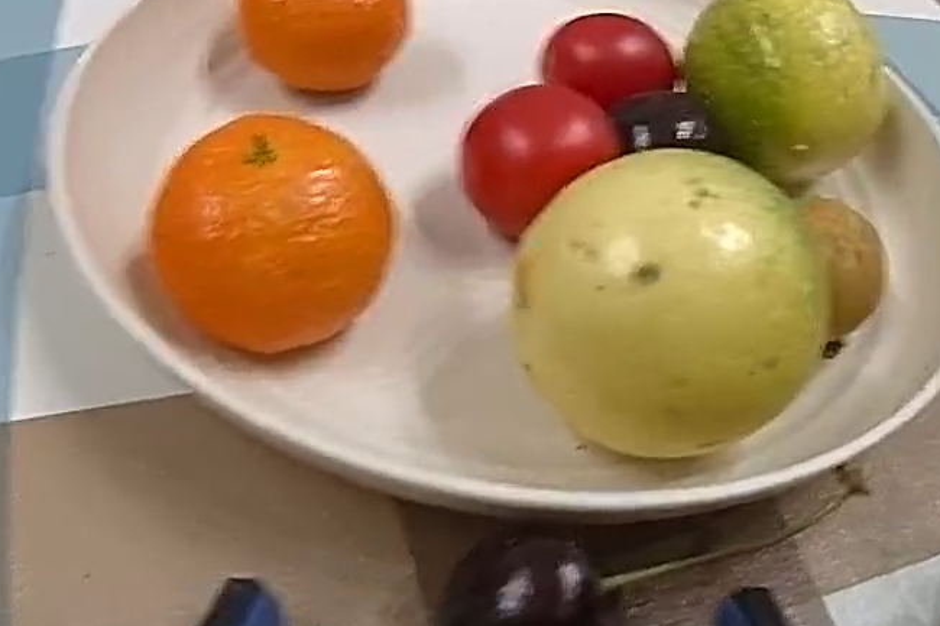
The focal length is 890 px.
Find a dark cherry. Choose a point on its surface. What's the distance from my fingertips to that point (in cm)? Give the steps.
Where the fingertips would meet: pixel (494, 602), depth ≈ 13.1 cm
Dark cherry: pixel (527, 603), depth ≈ 13.6 cm
Forward = object depth - fingertip depth = 13.6 - 13.1 = 0.5 cm
Right of the fingertips ≈ 0.5 cm
Down from the fingertips ≈ 0.2 cm
Straight-line distance = √(forward² + right² + down²) = √(0.5² + 0.5² + 0.2²) = 0.7 cm
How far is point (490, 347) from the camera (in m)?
0.197
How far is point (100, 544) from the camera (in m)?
0.160
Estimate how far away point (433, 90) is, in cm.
25.3
